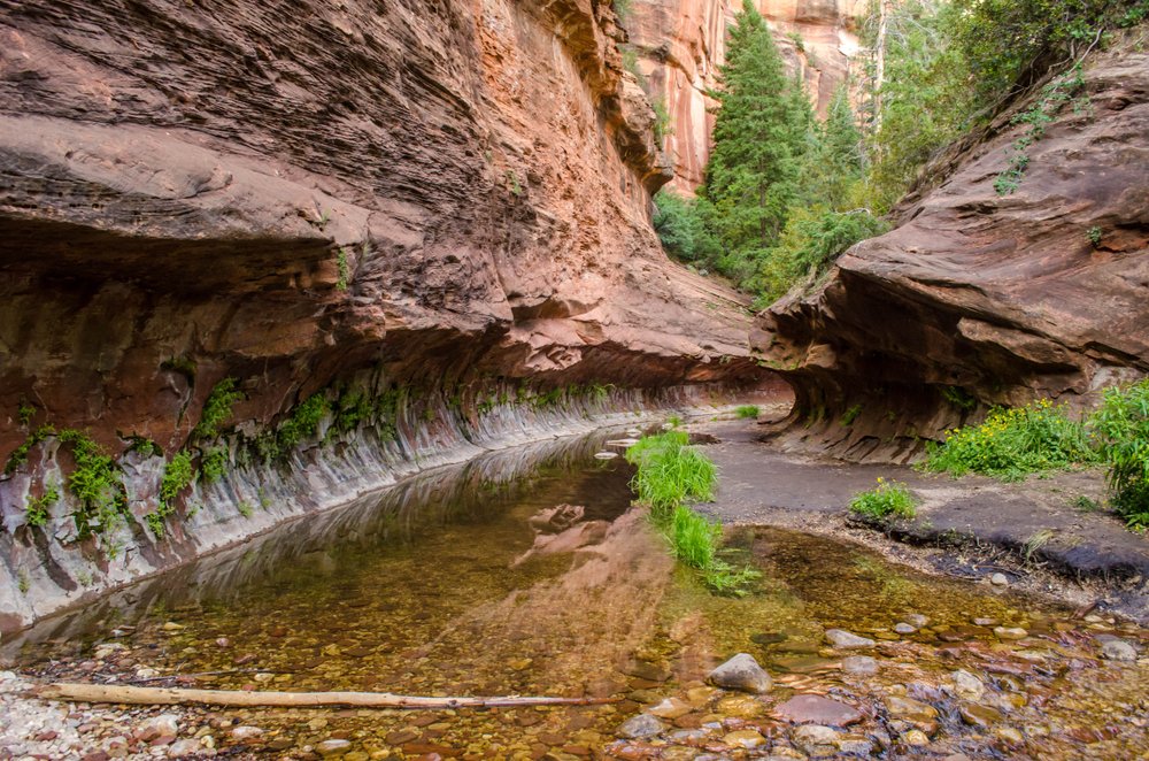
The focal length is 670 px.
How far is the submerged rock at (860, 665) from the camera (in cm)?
427.3
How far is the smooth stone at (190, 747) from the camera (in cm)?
339.3
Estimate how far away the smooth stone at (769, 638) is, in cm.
489.8
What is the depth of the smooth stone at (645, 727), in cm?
365.0
